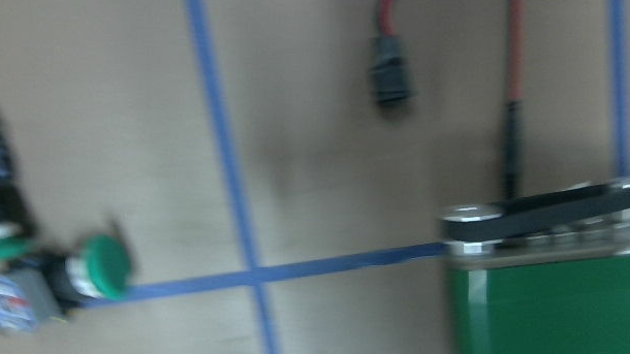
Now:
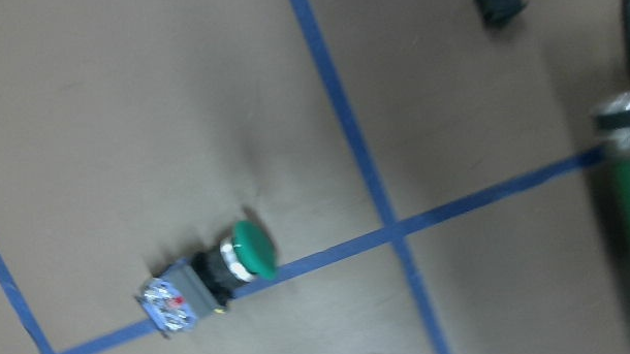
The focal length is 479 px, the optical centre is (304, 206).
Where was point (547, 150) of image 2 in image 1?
[412, 231]
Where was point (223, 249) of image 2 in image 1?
[69, 261]
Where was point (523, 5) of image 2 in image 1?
[412, 93]
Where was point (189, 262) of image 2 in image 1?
[39, 265]
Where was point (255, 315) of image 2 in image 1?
[103, 328]
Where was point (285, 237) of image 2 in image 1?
[147, 260]
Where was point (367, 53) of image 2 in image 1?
[260, 101]
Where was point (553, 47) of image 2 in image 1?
[435, 138]
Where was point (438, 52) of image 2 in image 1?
[328, 117]
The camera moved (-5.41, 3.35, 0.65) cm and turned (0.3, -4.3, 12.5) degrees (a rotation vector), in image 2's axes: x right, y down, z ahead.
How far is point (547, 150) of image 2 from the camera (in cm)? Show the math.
In image 1: (412, 231)
Lens distortion: small
With the camera's turn undone = (412, 231) rotated by (-0.3, 4.3, -12.5) degrees = (453, 206)
Disparity in x = 453 − 547 = -94 px
Pixels from centre = 453 − 304 = 149 px
Depth = (focal length × move right − pixels from centre × move ahead) / disparity = (479 × (-5.41) − 149 × 0.65) / (-94) = (-2591.39 − 96.85) / (-94) = -2688.24 / (-94) = 28.6 cm
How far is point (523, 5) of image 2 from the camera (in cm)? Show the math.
In image 1: (412, 93)
Lens distortion: small
With the camera's turn undone = (412, 93) rotated by (-0.3, 4.3, -12.5) degrees = (423, 69)
Disparity in x = 423 − 523 = -100 px
Pixels from centre = 423 − 304 = 119 px
Depth = (focal length × move right − pixels from centre × move ahead) / disparity = (479 × (-5.41) − 119 × 0.65) / (-100) = (-2591.39 − 77.35) / (-100) = -2668.74 / (-100) = 26.7 cm
